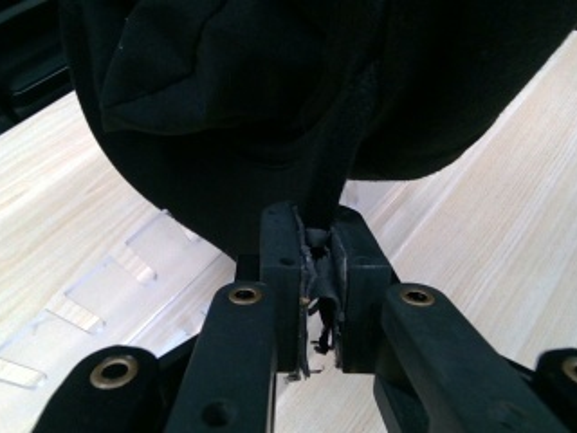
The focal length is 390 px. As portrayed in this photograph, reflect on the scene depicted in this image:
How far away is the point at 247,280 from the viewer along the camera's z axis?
3.42 inches

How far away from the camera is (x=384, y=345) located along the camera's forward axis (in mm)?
81

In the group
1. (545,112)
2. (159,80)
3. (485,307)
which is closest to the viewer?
(159,80)

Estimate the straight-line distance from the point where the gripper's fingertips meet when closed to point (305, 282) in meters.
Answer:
0.028

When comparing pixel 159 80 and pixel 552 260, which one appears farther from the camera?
pixel 552 260

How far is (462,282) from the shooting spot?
0.798ft

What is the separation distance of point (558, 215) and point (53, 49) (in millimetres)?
1190

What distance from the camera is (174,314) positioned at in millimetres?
250

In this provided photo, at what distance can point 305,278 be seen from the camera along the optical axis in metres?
0.086

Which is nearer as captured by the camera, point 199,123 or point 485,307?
point 199,123

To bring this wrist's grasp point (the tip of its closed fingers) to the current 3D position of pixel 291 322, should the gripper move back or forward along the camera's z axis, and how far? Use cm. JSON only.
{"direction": "back", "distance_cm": 3.1}

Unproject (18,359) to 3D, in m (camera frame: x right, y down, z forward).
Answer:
(-0.132, 0.070, 0.184)

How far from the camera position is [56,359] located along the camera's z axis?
20.3 cm

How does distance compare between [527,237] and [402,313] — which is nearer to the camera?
[402,313]

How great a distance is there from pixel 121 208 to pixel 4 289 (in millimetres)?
103

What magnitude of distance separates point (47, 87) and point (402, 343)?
114.5 cm

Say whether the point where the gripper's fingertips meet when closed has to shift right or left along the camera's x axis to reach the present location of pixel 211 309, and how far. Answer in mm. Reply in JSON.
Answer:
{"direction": "left", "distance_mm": 20}

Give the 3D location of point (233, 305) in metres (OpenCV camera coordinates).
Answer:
(-0.010, 0.016, 0.071)

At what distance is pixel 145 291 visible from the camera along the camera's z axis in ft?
0.765

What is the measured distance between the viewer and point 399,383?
0.076 meters

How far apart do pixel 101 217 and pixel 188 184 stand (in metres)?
0.163

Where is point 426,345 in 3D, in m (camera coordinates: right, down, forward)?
(0.022, 0.020, 0.062)

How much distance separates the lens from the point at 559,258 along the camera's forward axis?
24.6cm

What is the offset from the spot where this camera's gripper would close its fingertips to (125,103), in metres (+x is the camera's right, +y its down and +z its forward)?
(-0.069, -0.049, 0.033)

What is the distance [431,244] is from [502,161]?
0.098 m

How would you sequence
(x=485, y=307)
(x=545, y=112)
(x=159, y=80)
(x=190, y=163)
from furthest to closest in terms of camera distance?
(x=545, y=112) > (x=485, y=307) > (x=190, y=163) > (x=159, y=80)

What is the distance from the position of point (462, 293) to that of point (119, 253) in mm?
201
